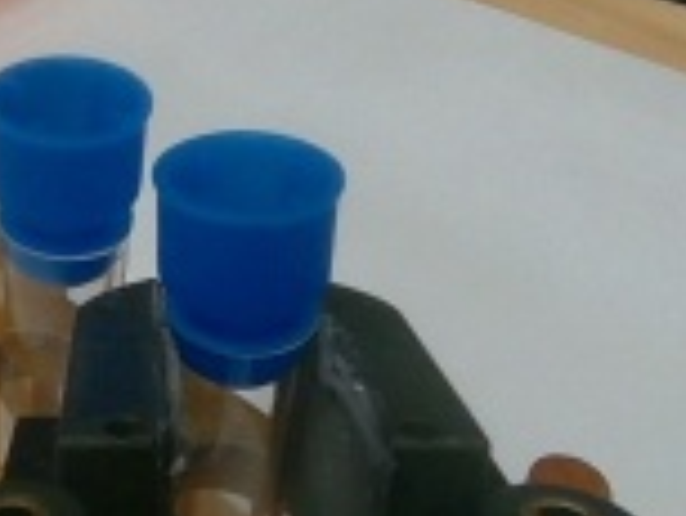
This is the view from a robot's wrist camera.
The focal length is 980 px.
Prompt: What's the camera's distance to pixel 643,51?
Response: 16.8 in from the camera.

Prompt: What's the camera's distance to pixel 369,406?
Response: 3.1 in from the camera.

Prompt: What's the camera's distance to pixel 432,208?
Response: 11.6 in from the camera.

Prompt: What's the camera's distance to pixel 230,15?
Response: 14.6 in from the camera.

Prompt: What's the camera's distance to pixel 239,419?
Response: 3.2 in from the camera.

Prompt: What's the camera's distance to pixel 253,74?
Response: 13.4 in from the camera.

